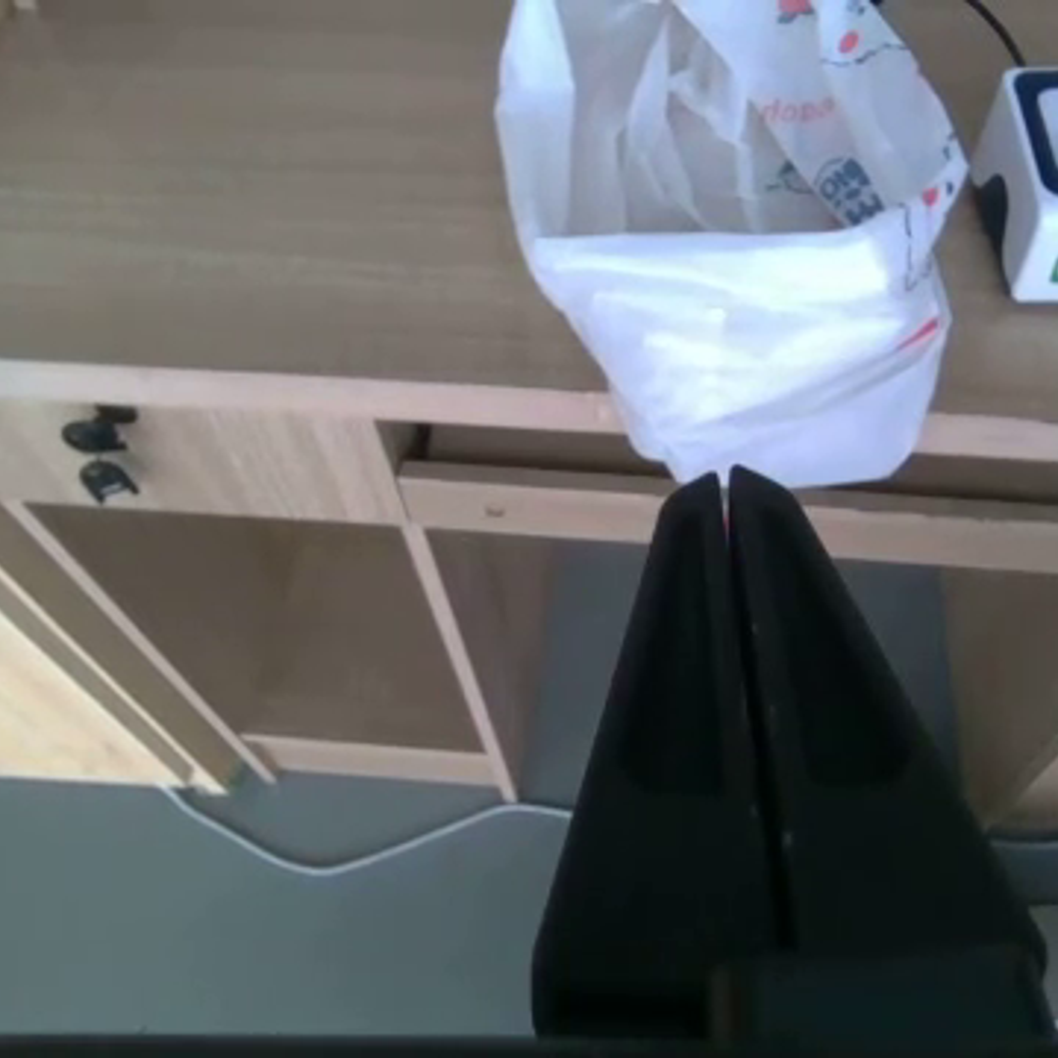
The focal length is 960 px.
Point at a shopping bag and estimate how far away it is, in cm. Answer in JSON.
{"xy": [736, 265], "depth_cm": 35.7}
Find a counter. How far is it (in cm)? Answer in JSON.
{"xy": [130, 177], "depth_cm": 52.6}
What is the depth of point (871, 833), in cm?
7.1
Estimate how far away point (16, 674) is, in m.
0.745
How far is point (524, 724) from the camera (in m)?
1.016
